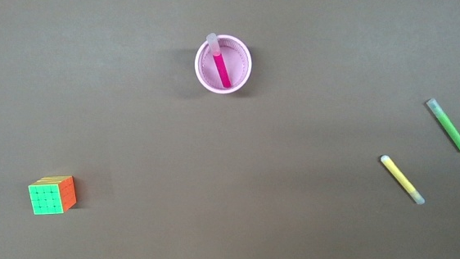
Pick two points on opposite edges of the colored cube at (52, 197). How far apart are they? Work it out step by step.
True span ≈ 7.2 cm
Opposite edges: (50, 177), (54, 213)
Span in pixels = √((54 − 50)² + (213 − 177)²) = 36 px
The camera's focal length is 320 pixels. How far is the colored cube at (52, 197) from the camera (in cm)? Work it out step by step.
Depth = focal length × true span ÷ span in pixels = 320 × 7.2 ÷ 36 = 64.0 cm
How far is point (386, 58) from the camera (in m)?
0.583
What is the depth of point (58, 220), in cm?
67.8
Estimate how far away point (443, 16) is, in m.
0.563
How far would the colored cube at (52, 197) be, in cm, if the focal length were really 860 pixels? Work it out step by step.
Depth = focal length × true span ÷ span in pixels = 860 × 7.2 ÷ 36 = 172.0 cm
